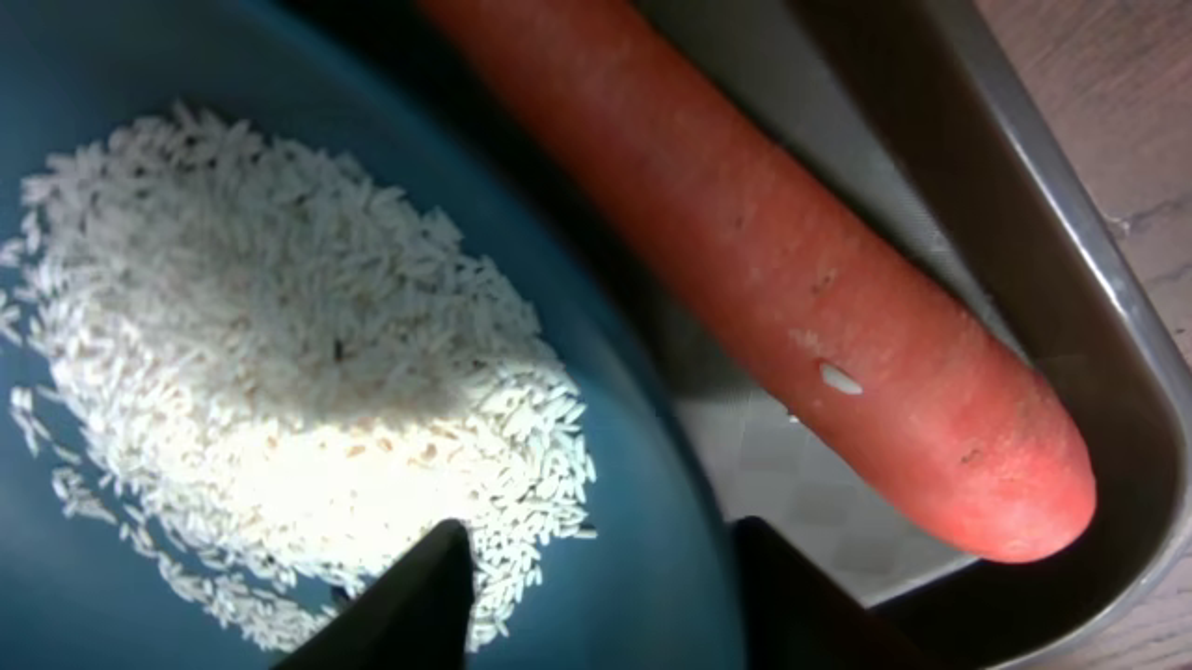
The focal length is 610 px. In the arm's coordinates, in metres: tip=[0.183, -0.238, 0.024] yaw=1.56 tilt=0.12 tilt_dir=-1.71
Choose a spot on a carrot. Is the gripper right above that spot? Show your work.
Carrot: pixel (941, 417)
Going straight down, the gripper lands at: (610, 464)
Offset right in the picture ≈ 0.047 m
Offset up in the picture ≈ 0.027 m
Picture right, in the arm's axes = (cos(yaw), sin(yaw)) = (cos(1.56), sin(1.56)) = (0.011, 1.000)
Picture up, in the arm's axes = (-sin(yaw), cos(yaw)) = (-1.000, 0.011)
Move = offset right × picture right + offset up × picture up = 0.047 × (0.011, 1.000) + 0.027 × (-1.000, 0.011) = (-0.026, 0.047) m
Goal = tip + move = (0.183, -0.238) + (-0.026, 0.047) = (0.157, -0.191) m
Distance to move = √((-0.026)² + 0.047²) = 0.054 m
Lined up (within 0.02 m)? 0.054 ≥ 0.02, so no
